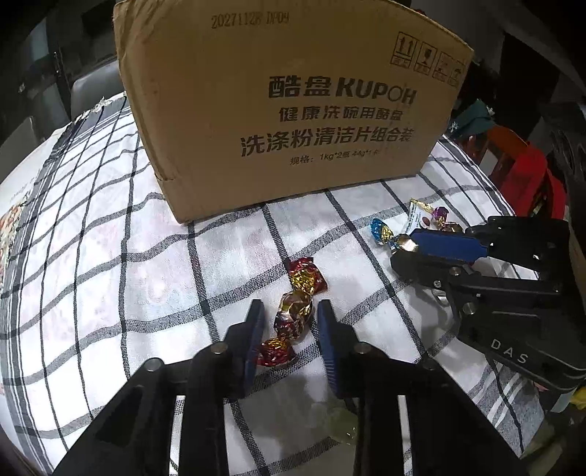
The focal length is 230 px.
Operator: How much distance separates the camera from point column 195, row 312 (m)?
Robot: 0.122 m.
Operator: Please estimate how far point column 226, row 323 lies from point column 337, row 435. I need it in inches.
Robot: 3.6 in.
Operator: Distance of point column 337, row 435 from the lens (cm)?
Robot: 9.0 cm.
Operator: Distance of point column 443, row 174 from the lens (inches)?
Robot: 8.5 in.
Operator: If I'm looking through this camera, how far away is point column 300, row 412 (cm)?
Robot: 9.8 cm.
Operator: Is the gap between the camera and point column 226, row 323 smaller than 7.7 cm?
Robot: No.
